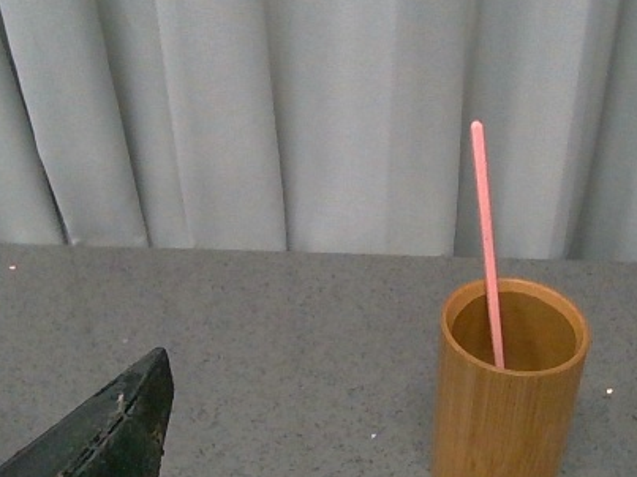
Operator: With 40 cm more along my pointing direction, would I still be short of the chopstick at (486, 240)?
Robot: No
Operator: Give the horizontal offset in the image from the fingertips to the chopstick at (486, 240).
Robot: Right 0.062 m
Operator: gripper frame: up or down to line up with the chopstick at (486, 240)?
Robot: Down
